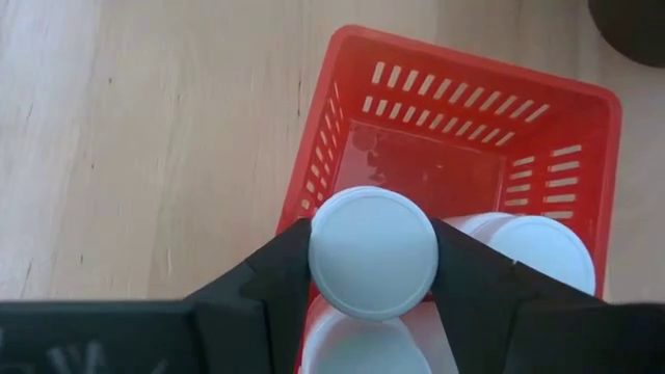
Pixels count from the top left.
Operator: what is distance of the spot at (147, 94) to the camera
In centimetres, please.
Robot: 18 cm
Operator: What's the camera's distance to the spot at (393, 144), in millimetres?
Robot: 179 mm
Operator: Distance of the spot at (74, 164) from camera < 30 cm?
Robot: Yes
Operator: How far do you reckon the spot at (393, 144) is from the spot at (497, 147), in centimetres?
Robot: 5 cm
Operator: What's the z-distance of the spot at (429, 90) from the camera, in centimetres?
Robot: 15 cm
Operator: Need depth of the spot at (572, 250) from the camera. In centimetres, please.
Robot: 10 cm
